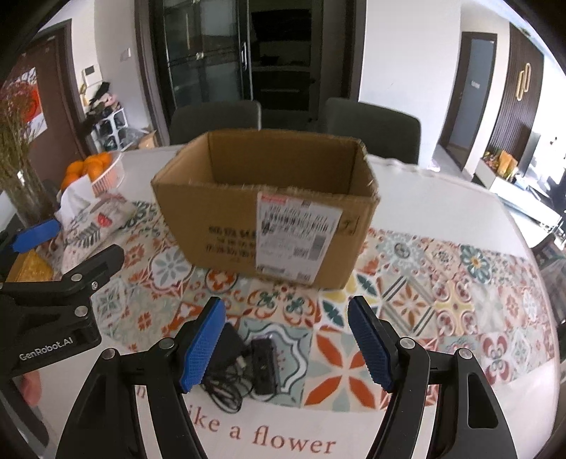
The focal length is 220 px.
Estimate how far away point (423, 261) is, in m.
0.316
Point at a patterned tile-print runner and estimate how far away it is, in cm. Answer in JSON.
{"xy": [449, 295], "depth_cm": 27.0}
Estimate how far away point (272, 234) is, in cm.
22.0
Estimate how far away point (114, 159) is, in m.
0.499
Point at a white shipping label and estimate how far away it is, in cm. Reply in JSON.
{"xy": [295, 230], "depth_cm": 21.0}
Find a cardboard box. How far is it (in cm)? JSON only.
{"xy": [230, 176], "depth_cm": 34.4}
